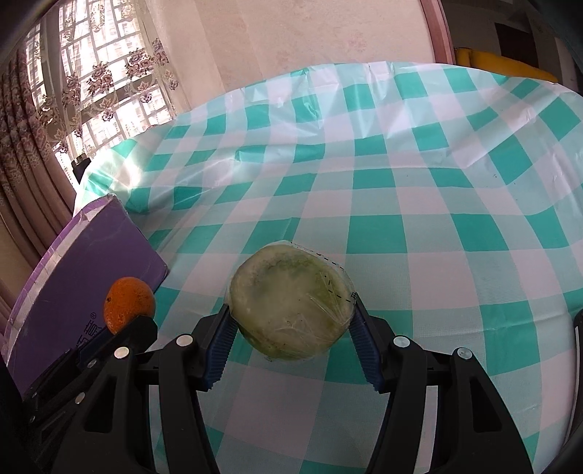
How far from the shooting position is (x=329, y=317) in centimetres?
9.6

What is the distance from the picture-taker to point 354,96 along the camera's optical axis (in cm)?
35.6

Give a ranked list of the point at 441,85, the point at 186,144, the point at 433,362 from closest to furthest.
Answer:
the point at 433,362 < the point at 441,85 < the point at 186,144

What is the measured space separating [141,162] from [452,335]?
593 millimetres

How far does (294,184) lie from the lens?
327 millimetres

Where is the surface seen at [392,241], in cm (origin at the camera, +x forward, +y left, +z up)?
(19.5, -9.2, 0.0)

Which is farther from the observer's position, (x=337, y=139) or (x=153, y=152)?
(x=153, y=152)

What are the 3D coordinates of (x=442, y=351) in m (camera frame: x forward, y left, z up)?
(0.111, -0.098, -0.072)

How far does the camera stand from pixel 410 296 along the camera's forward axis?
149 millimetres

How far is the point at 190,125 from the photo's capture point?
482mm

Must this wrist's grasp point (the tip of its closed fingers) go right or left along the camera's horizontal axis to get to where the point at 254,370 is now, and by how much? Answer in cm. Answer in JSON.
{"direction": "left", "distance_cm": 2.9}

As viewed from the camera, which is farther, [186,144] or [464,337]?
[186,144]

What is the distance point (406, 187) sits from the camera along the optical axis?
0.25 m

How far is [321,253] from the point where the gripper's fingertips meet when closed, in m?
0.09

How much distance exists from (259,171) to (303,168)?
87 millimetres

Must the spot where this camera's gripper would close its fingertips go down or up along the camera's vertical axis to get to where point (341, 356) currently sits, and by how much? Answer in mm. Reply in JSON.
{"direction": "down", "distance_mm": 40}

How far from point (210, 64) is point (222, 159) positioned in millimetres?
702

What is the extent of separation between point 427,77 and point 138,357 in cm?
51.9

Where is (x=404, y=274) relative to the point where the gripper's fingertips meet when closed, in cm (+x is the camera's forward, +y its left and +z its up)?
(3.6, -8.9, 1.0)

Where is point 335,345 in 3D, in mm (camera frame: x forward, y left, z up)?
(141, -29, -71)

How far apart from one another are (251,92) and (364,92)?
0.24m

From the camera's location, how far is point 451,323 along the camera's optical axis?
0.12 meters

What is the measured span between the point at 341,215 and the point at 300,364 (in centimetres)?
16.2

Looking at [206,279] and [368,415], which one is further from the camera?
[206,279]

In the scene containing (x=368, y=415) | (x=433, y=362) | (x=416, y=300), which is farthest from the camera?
(x=416, y=300)

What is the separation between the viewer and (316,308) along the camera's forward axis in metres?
0.10

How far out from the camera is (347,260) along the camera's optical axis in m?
0.19
